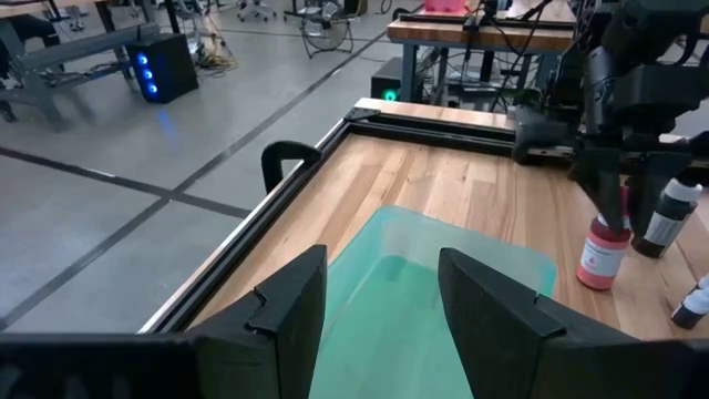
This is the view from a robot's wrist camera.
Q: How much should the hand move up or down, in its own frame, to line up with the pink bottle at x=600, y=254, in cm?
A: Move 11.9 cm down.
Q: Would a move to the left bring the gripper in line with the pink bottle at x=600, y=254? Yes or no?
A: No.
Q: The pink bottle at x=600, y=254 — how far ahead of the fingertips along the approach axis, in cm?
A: The pink bottle at x=600, y=254 is 23.0 cm ahead.
